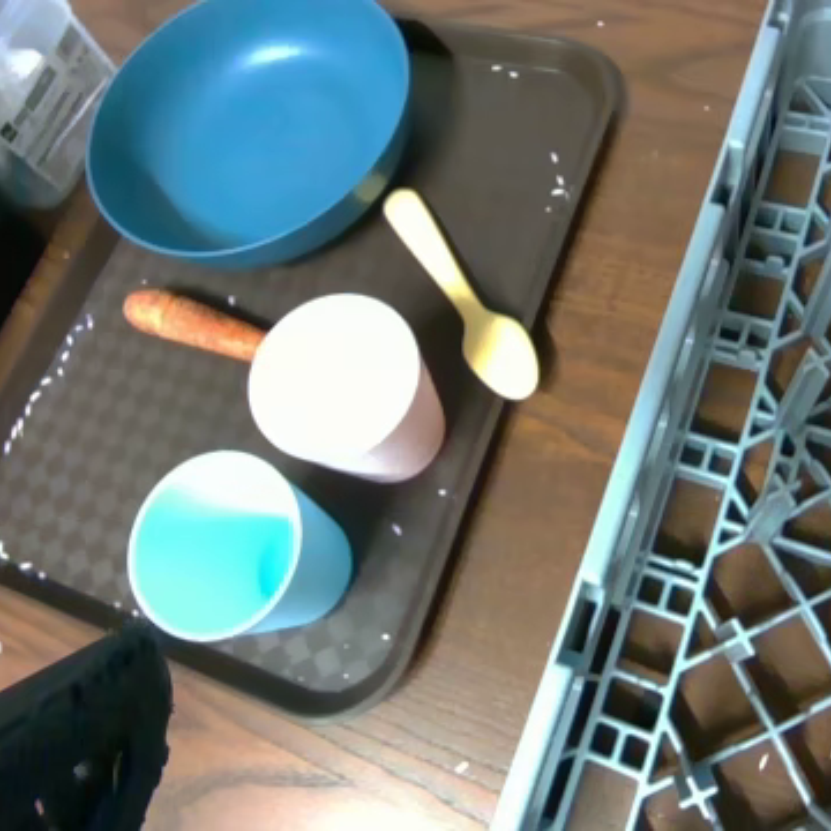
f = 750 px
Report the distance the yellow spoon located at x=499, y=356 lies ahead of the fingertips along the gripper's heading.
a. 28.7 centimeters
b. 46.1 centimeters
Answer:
a
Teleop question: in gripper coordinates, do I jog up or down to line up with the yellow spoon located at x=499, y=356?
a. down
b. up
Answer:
a
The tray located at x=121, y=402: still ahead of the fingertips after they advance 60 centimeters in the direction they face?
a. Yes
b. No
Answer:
b
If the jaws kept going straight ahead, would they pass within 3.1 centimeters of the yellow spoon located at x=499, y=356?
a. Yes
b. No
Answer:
b
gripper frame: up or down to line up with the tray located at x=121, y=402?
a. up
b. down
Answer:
b
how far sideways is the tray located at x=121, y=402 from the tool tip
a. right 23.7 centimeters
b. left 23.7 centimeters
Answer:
b
